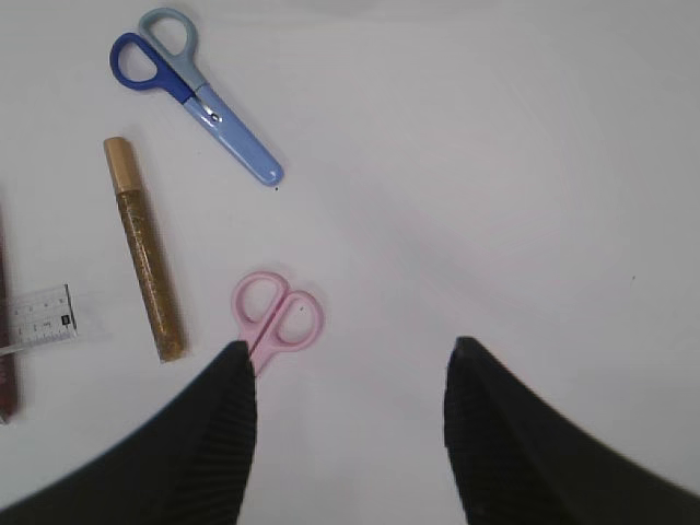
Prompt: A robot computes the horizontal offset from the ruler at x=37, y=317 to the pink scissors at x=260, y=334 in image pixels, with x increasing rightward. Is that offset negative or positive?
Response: positive

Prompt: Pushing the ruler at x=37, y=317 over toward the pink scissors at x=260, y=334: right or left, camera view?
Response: right

